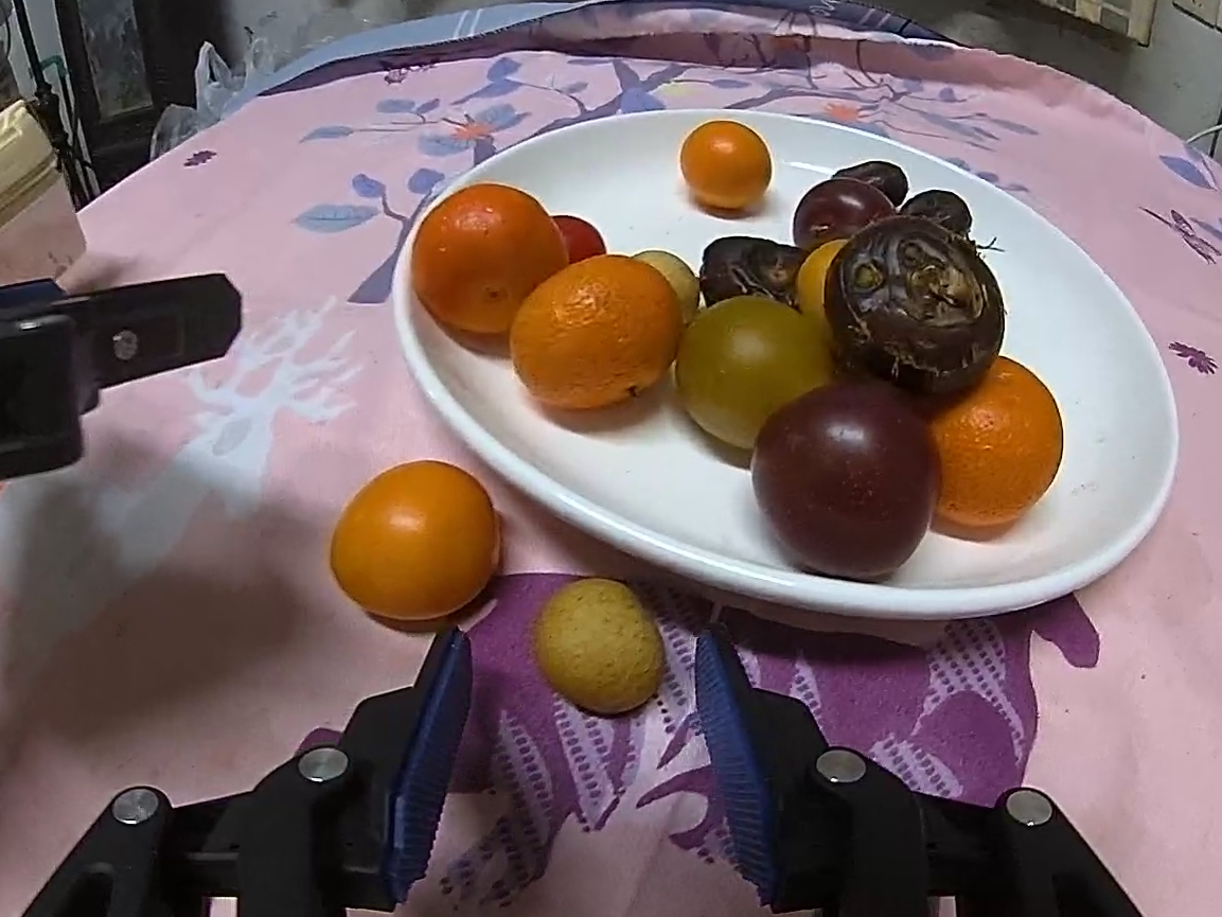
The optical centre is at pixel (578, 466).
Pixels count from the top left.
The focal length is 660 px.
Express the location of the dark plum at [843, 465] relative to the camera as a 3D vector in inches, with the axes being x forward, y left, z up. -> 4.6, -1.9, 0.1
